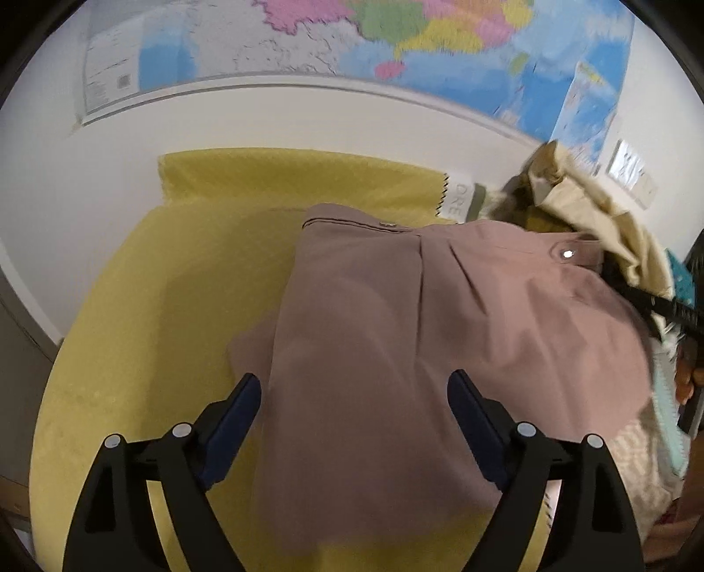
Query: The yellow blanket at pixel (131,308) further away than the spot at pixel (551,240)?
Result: No
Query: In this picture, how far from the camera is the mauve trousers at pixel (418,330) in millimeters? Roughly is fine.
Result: 157 millimeters
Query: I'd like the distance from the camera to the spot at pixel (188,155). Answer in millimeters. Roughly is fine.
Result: 299 millimeters
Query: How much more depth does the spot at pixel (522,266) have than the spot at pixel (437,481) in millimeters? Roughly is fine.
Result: 136 millimeters
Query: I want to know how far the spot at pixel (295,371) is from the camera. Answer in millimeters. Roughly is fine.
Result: 124 millimeters
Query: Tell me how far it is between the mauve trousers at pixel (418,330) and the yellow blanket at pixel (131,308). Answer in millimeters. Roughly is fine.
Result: 225 millimeters
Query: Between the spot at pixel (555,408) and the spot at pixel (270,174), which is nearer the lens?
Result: The spot at pixel (555,408)
